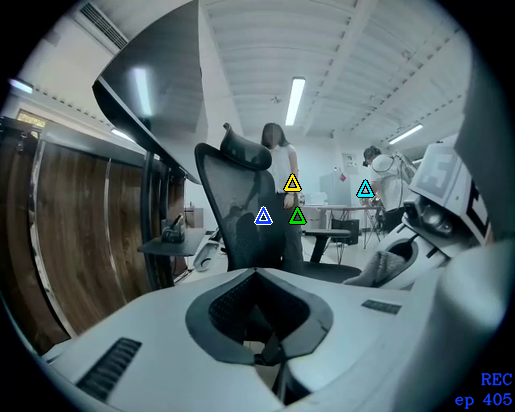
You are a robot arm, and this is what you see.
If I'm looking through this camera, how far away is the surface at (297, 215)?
121.8 cm
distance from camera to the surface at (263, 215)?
60.0 cm
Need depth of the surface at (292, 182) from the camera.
119.5 cm
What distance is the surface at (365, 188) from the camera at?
350.0 cm
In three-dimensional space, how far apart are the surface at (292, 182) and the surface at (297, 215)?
34.3 cm
